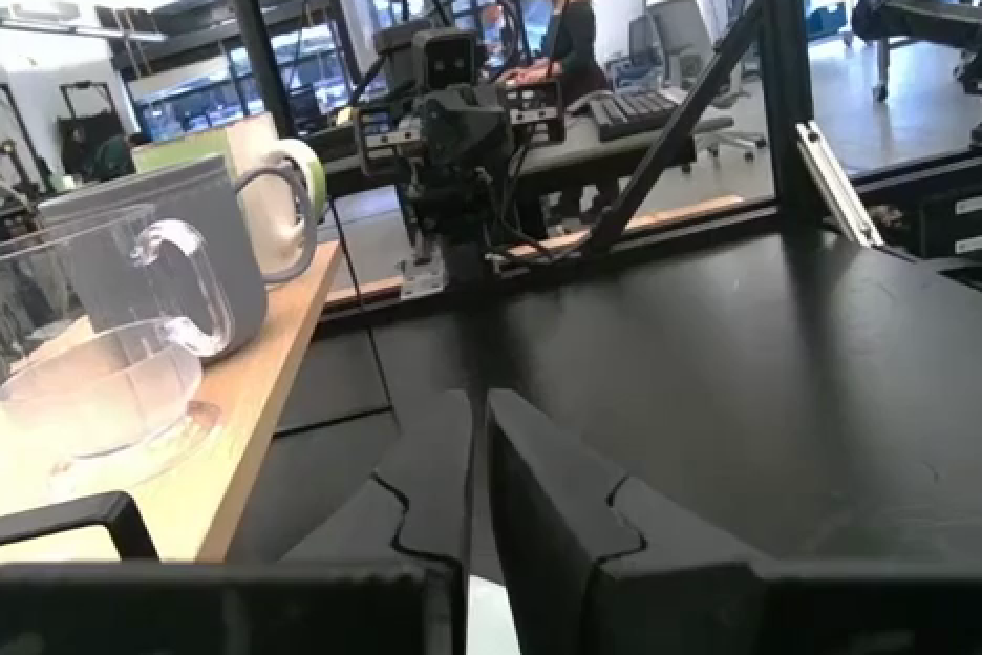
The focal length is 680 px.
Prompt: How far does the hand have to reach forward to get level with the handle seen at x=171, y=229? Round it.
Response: The gripper's remaining advance to be level with the handle seen at x=171, y=229 is 11 centimeters.

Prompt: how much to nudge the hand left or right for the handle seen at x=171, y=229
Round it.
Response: The sideways correction needed to align the end effector with the handle seen at x=171, y=229 is 9 centimeters left.

